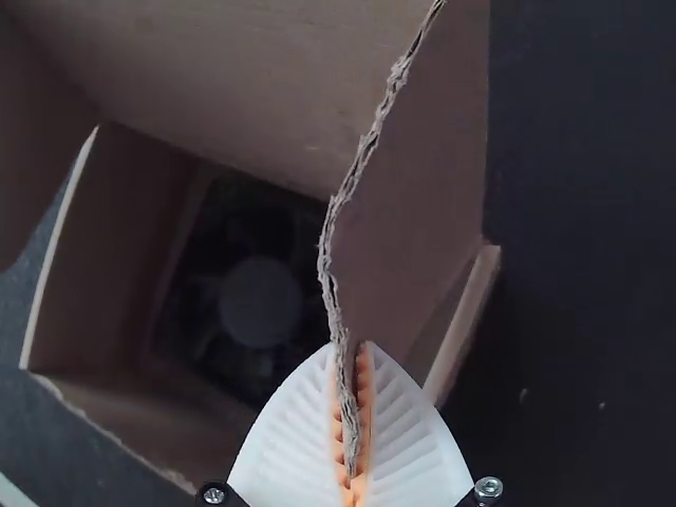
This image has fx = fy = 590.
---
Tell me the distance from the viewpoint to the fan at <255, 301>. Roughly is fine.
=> 0.26 m
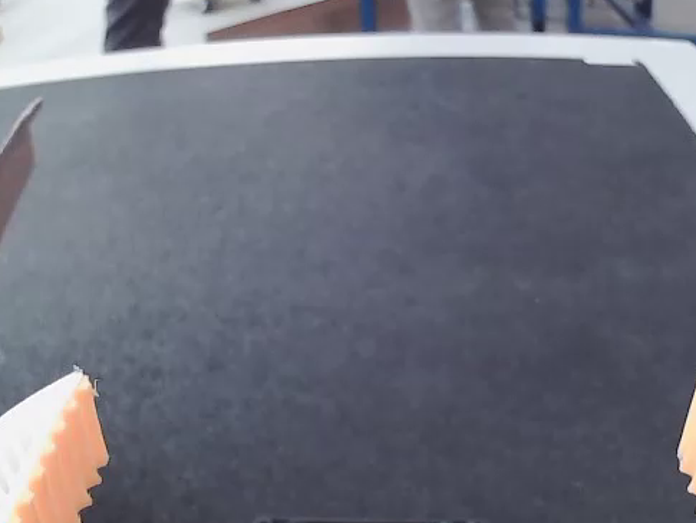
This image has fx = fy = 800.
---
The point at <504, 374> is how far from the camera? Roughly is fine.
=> 0.42 m
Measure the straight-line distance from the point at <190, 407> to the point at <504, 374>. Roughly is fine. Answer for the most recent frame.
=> 0.17 m
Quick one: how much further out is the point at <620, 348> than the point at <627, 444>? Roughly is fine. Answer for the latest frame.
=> 0.07 m
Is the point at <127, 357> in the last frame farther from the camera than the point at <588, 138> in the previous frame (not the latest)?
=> yes
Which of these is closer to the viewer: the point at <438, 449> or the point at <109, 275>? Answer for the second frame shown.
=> the point at <438, 449>
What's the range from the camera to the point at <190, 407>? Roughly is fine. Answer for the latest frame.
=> 0.41 m
